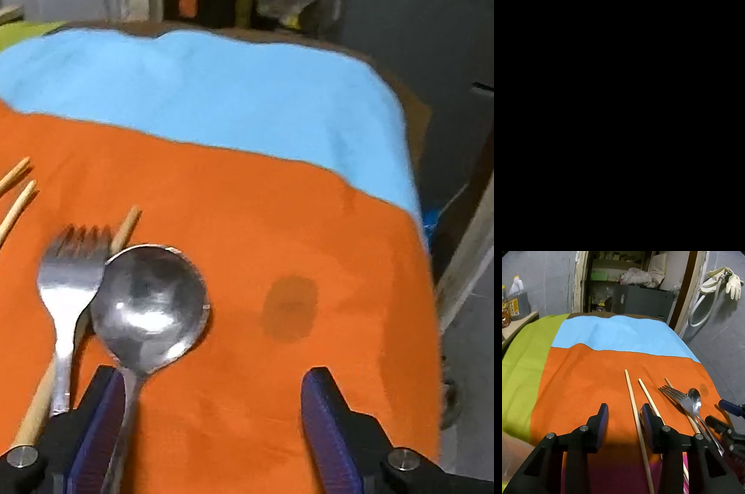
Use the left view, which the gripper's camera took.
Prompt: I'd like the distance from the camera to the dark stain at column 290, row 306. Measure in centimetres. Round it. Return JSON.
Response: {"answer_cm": 16}

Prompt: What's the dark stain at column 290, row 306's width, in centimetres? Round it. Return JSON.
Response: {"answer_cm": 2}

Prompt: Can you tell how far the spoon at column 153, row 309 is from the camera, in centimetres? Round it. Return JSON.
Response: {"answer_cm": 15}

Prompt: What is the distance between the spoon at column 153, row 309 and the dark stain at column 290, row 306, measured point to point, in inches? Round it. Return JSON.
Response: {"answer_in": 2}

